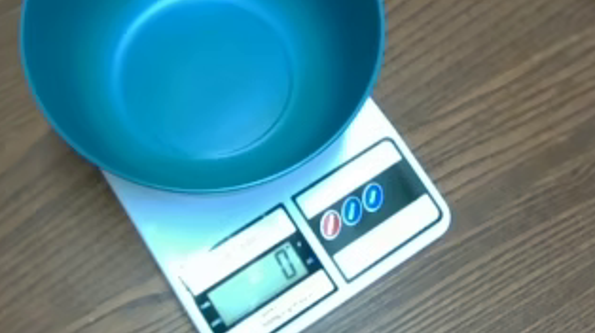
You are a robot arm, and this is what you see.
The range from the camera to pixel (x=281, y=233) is 33 cm.
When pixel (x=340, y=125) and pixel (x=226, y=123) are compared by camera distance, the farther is pixel (x=226, y=123).
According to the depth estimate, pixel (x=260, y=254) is 33 cm from the camera.
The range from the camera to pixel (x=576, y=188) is 38 cm.
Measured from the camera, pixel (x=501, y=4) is 42 cm away.
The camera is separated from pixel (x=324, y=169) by 35 cm.
